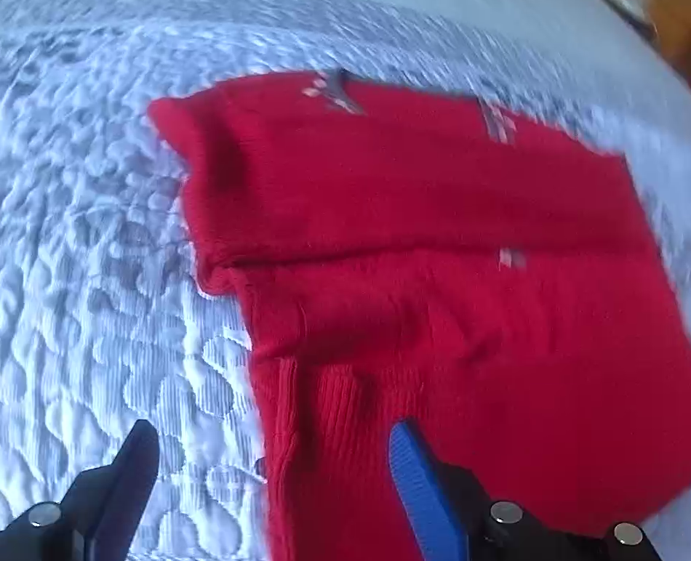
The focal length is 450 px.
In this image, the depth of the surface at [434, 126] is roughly 40.6 centimetres.
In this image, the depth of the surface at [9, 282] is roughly 19.7 centimetres.
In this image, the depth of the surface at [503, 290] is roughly 29.6 centimetres.
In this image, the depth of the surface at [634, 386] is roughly 28.7 centimetres.
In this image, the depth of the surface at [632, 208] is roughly 43.6 centimetres.
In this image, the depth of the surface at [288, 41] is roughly 43.0 centimetres.
